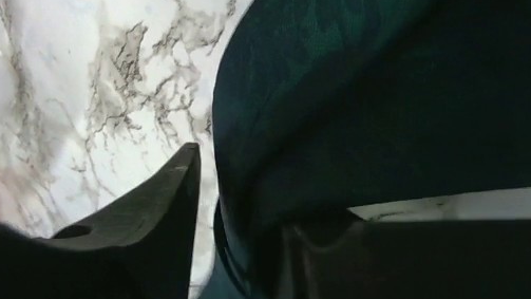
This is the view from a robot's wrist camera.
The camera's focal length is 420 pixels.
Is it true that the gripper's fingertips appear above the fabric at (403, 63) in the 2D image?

no

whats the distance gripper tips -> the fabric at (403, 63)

71 millimetres

